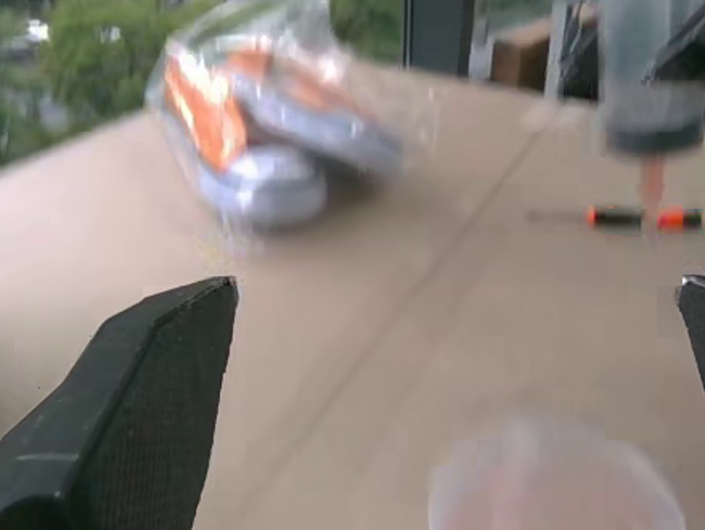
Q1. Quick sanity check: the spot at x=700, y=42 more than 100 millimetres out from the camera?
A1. Yes

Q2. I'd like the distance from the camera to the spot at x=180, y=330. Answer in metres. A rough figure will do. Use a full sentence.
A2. Looking through the camera, the spot at x=180, y=330 is about 0.08 metres away.

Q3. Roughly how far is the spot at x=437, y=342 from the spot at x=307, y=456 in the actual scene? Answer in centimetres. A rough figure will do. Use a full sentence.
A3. The spot at x=437, y=342 and the spot at x=307, y=456 are 11 centimetres apart.

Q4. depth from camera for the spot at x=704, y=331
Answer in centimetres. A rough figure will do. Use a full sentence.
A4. Seen from the camera, the spot at x=704, y=331 lies at a depth of 9 centimetres.

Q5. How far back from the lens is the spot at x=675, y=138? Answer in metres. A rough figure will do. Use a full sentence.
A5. From where the picture was taken, the spot at x=675, y=138 is about 0.27 metres away.

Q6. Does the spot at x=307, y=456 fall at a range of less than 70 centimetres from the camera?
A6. Yes

